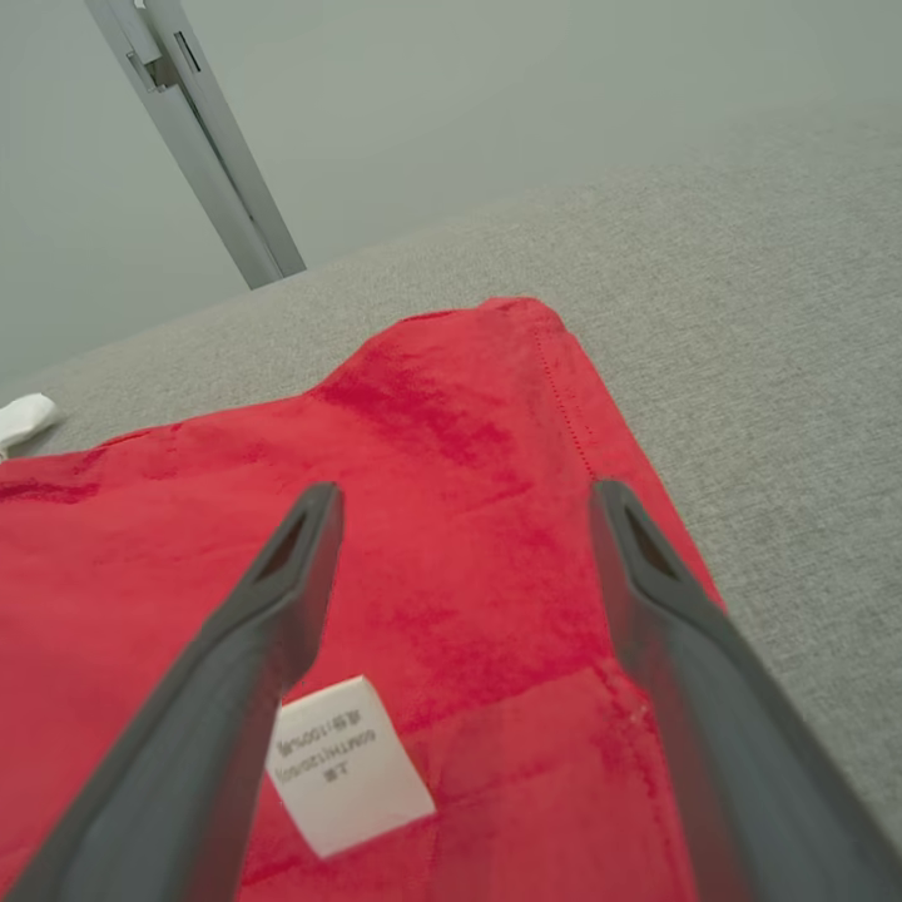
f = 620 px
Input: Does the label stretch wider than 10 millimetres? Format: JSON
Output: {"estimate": true}
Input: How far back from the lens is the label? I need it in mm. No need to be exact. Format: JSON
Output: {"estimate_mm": 122}
